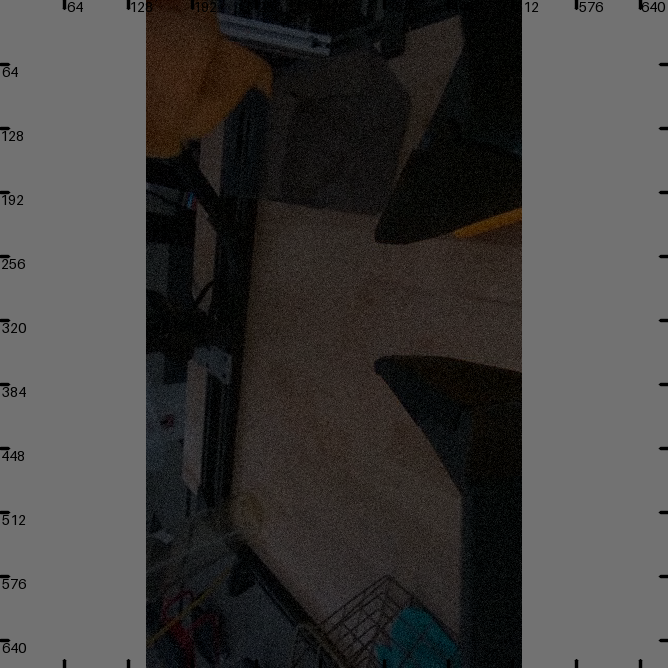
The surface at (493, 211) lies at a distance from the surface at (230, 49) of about 9.2 inches.
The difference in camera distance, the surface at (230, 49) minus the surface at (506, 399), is 6.2 inches.
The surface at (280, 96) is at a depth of 16.1 inches.
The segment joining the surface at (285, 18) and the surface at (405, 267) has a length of 15.6 inches.
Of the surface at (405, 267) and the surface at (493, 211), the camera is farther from the surface at (405, 267).
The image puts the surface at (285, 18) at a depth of 17.6 inches.
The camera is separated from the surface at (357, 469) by 15.8 inches.
